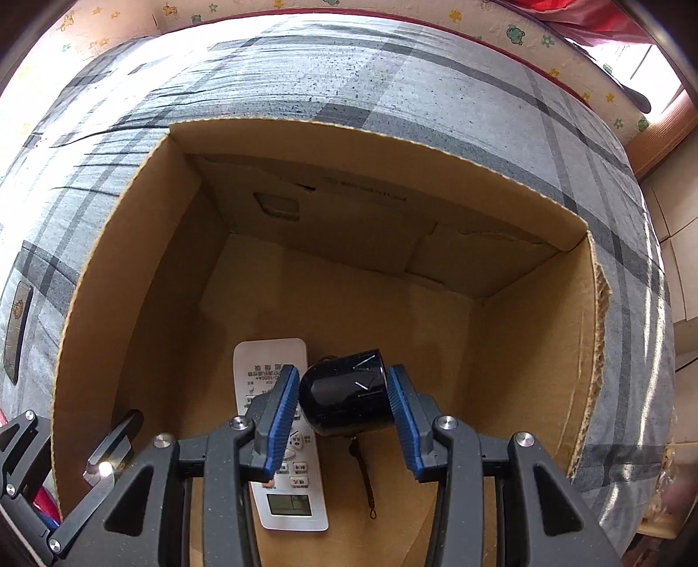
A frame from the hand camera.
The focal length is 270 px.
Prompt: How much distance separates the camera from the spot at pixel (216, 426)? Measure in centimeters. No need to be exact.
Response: approximately 16 centimeters

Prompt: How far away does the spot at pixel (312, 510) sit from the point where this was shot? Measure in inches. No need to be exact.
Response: approximately 5 inches

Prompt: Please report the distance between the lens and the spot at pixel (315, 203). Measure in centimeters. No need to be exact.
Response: approximately 14 centimeters

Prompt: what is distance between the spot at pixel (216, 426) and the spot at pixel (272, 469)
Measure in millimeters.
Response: approximately 126 millimeters

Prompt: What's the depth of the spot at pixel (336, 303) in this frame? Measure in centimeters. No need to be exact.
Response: approximately 19 centimeters

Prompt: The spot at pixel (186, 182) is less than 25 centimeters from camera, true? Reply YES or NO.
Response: YES

